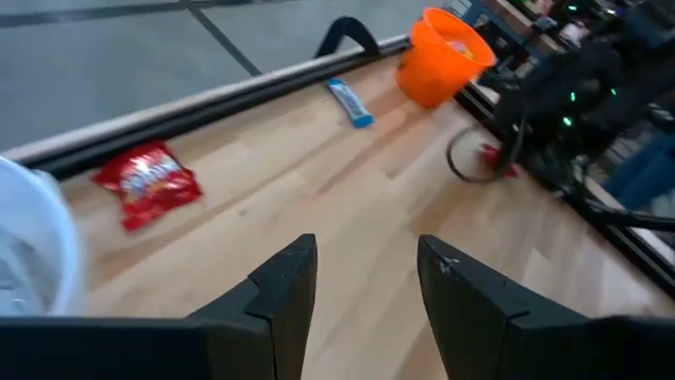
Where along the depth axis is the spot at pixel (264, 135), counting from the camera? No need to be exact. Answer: Seen from the camera, the spot at pixel (264, 135) lies at a depth of 41 cm.
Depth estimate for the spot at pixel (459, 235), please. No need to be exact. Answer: Seen from the camera, the spot at pixel (459, 235) lies at a depth of 47 cm.
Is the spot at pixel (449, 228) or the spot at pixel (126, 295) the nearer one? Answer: When the spot at pixel (449, 228) and the spot at pixel (126, 295) are compared by distance to the camera, the closer is the spot at pixel (126, 295).
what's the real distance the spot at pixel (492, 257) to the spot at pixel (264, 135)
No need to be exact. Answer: The distance of the spot at pixel (492, 257) from the spot at pixel (264, 135) is about 35 cm.
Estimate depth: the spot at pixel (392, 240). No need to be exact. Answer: The spot at pixel (392, 240) has a depth from the camera of 41 cm.
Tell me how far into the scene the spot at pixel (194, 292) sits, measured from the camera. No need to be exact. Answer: Along the camera's viewing axis, the spot at pixel (194, 292) is 28 cm out.
